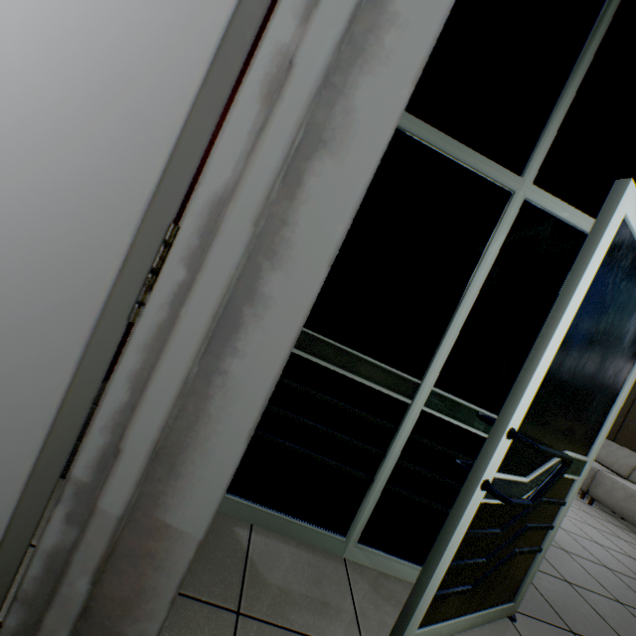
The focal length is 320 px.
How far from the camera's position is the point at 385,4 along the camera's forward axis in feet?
1.67

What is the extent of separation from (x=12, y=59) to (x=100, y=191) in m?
0.26

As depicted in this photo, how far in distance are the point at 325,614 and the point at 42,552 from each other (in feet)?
3.85

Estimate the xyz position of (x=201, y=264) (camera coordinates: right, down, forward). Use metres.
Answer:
(-0.18, -0.08, 0.49)

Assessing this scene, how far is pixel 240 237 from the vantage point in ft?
1.60

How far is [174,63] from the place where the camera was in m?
0.44

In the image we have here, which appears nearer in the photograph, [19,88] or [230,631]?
[19,88]

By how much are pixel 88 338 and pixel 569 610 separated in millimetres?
3127

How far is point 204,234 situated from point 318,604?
1516mm

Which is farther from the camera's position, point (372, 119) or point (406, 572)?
point (406, 572)

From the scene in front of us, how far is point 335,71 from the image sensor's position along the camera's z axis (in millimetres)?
510

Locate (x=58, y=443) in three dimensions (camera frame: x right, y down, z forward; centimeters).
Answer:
(-39, 19, 48)

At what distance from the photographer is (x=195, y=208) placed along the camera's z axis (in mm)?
508

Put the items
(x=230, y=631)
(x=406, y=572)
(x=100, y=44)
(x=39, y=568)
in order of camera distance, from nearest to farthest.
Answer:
(x=100, y=44), (x=39, y=568), (x=230, y=631), (x=406, y=572)

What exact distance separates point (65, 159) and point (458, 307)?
153 cm

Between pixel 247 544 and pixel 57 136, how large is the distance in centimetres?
159

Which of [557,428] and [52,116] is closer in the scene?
[52,116]

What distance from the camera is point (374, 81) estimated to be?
517 millimetres

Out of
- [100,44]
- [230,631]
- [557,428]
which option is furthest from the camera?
[557,428]

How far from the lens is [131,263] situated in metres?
0.46

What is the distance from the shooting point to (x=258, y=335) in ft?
1.75

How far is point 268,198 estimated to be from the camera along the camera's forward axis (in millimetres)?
486

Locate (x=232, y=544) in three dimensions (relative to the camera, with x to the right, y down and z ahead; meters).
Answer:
(-0.37, 0.98, 1.38)
